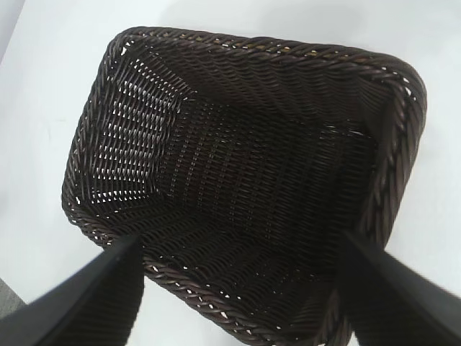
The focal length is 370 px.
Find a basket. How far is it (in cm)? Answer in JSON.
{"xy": [238, 151], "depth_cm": 37.5}
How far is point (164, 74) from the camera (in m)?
0.386
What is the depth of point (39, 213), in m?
0.526
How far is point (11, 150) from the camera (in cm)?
60.0
